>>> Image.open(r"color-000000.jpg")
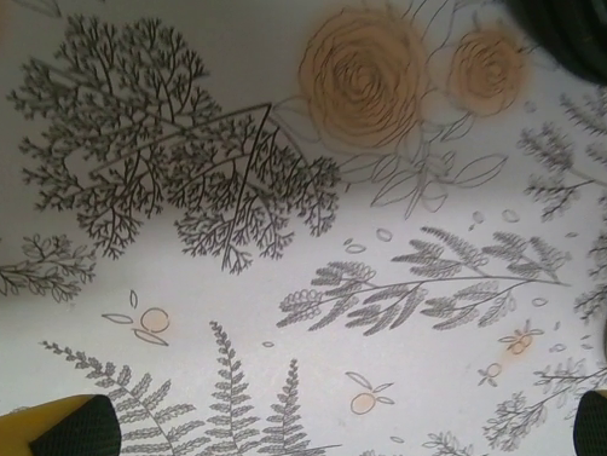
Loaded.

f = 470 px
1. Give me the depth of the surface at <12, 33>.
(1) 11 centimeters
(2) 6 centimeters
1
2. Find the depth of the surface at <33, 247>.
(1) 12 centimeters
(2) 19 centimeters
1
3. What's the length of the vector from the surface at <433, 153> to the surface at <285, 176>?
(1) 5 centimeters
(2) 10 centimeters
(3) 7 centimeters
1
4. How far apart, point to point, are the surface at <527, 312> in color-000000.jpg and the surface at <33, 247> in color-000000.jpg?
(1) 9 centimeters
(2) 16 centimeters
2
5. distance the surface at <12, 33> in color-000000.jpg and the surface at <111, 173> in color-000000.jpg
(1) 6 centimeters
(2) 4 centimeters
2
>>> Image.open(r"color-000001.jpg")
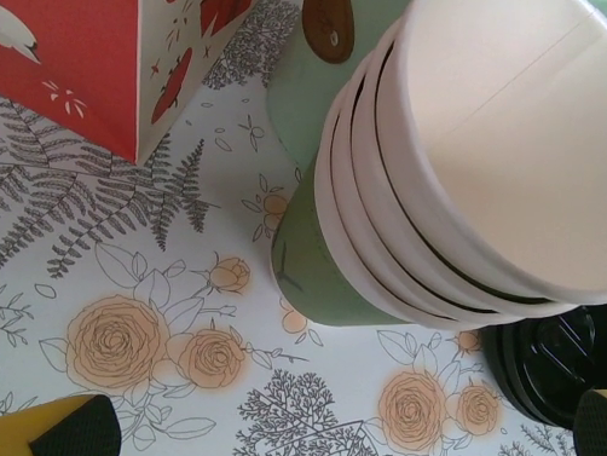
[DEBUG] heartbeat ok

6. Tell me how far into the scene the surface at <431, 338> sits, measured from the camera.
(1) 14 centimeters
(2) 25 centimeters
2
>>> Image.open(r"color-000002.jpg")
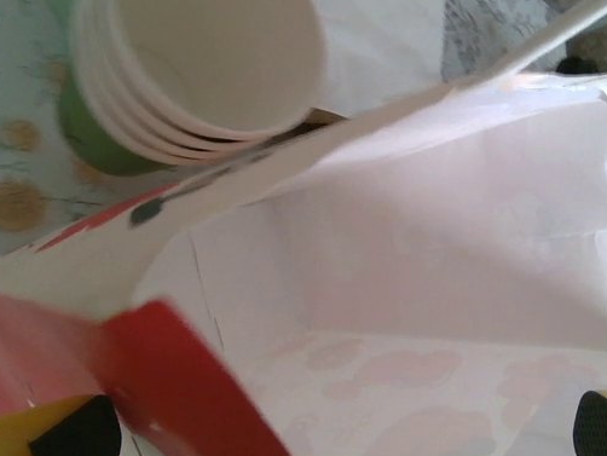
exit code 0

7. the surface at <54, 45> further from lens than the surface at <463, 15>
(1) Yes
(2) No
2
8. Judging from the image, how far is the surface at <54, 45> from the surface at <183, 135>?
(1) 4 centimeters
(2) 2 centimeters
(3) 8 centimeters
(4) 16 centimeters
4
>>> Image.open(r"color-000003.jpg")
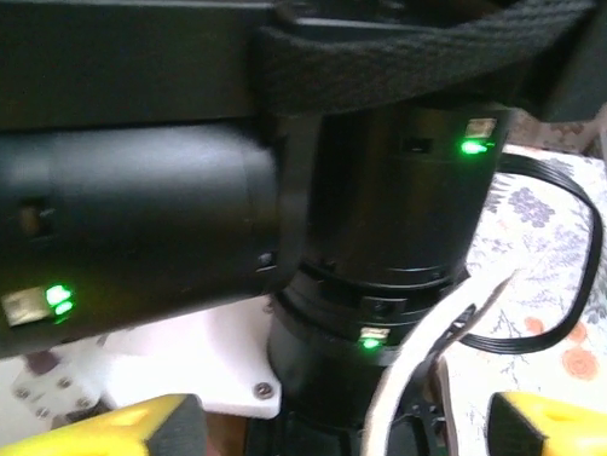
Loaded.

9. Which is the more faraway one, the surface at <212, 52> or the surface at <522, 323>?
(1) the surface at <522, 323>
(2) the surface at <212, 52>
1
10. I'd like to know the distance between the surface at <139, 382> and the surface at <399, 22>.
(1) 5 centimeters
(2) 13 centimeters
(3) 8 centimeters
2
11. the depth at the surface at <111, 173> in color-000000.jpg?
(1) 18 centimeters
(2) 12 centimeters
2
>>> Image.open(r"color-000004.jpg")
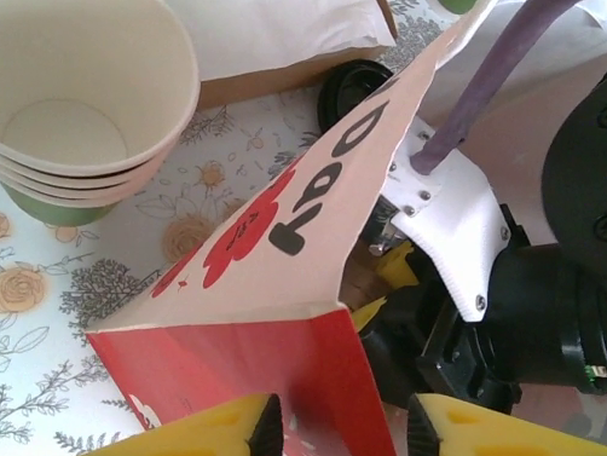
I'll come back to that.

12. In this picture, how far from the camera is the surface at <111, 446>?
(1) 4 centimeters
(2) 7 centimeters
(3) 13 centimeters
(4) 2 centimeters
2
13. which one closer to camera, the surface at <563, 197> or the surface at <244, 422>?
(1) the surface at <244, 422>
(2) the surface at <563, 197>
1
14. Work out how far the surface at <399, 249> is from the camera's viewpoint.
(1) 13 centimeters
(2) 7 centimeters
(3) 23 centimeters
3
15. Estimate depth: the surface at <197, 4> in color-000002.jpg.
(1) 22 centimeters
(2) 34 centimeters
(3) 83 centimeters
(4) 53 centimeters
1
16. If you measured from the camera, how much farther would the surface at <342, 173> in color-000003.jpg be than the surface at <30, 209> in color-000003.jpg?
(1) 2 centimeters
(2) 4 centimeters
2
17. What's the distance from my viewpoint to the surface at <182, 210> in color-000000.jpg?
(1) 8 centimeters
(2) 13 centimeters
2
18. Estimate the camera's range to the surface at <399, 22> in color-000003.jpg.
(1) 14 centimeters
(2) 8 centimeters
2
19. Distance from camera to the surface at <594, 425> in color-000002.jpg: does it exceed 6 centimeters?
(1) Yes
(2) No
1
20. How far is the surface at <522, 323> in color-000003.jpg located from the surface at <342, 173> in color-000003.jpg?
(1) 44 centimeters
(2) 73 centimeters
1
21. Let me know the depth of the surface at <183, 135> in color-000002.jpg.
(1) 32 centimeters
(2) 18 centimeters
2
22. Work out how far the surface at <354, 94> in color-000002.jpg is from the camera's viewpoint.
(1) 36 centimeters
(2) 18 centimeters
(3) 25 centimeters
1
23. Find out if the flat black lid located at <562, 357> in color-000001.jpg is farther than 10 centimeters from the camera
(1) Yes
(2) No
1
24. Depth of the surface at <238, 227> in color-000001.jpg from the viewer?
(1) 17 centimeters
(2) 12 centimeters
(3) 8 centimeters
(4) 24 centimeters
4
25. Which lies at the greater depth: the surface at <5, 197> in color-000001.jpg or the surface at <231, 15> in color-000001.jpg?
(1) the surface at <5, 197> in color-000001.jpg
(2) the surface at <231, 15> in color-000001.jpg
2
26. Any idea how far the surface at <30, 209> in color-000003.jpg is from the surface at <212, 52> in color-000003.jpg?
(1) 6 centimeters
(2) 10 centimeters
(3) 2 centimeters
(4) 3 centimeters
4
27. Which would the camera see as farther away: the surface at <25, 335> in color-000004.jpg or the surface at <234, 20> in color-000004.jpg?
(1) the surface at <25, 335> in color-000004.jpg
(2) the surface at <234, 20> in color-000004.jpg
2
